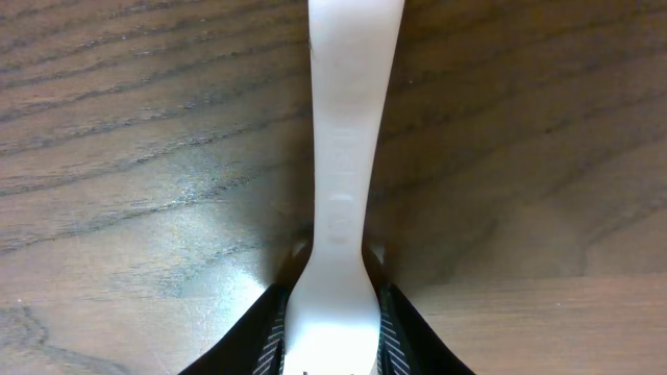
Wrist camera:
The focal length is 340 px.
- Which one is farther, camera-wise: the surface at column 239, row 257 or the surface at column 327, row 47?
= surface at column 239, row 257
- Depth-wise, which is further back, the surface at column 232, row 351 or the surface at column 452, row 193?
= surface at column 452, row 193
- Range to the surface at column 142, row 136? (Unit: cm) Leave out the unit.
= 8.0
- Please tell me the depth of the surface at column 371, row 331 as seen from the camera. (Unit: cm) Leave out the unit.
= 9.3
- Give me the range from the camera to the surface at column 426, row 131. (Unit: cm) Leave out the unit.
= 7.7
